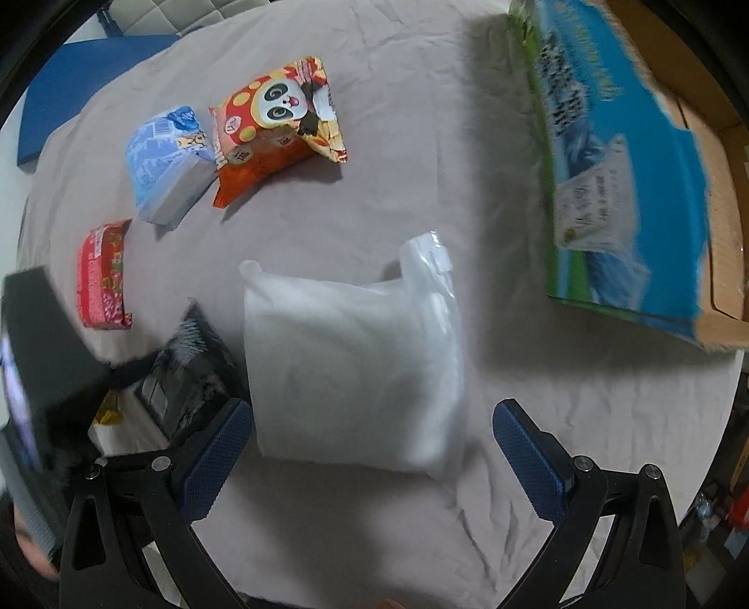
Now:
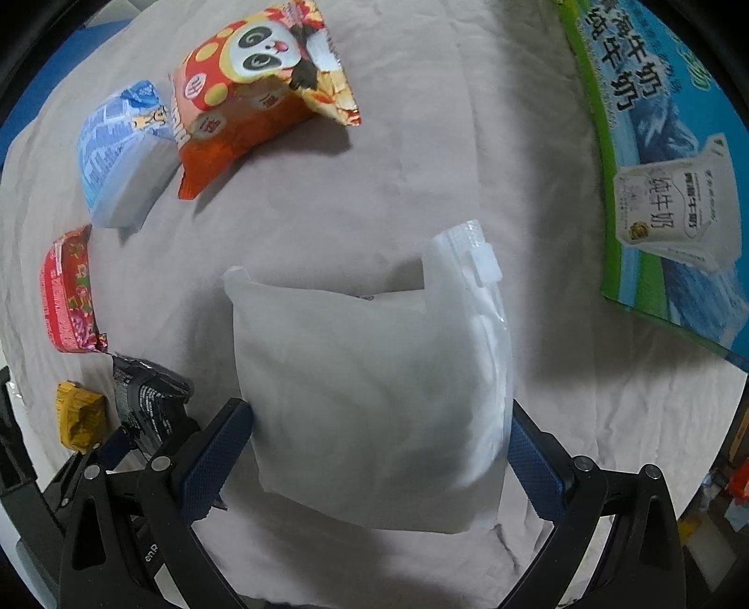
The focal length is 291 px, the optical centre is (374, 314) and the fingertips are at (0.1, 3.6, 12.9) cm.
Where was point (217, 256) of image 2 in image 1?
[238, 252]
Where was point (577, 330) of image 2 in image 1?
[525, 326]
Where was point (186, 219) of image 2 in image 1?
[215, 223]
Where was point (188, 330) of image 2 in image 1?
[207, 309]
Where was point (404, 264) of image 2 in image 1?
[377, 265]
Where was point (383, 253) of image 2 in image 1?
[361, 256]
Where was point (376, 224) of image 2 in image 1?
[357, 234]
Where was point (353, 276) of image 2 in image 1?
[338, 272]
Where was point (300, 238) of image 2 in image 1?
[299, 240]
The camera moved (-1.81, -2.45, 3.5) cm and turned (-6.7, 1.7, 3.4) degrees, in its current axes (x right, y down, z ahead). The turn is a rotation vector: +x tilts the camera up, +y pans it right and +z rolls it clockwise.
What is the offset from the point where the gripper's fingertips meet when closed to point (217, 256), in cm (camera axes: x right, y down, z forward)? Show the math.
In image 1: (238, 252)
Lens distortion: noticeable, but triangulation still works here
With the camera's turn undone = (238, 252) rotated by (6.7, -1.7, -3.4) degrees = (218, 223)
Shift in y = 223 - 256 = -33 px
Pixels from centre = 223 - 314 = -91 px
Depth = (focal length · move down - pixels from centre · move ahead) / shift = (291 · (-2.45) - (-91) · 3.5) / (-33) = (-712.95 - (-318.5)) / (-33) = -394.45 / (-33) = 12.0 cm
Right of the camera ≈ -7.3 cm
Down from the camera ≈ -2.7 cm
Offset = (right, down, depth) - fingertips = (-7.3, -2.7, 12.0) - (0.1, 3.6, 12.9) = (-7.4, -6.3, -0.9) cm
If I closed now, would that point be between the fingertips? no
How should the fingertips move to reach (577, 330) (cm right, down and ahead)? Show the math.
In image 1: (525, 326)
Lens distortion: too large to triangulate
Depth by eye ≈ 11.8 cm
Right of the camera ≈ 10.0 cm
Down from the camera ≈ 0.8 cm
Offset = (right, down, depth) - fingertips = (10.0, 0.8, 11.8) - (0.1, 3.6, 12.9) = (9.9, -2.8, -1.1) cm
If I closed now, would that point be between the fingertips? no
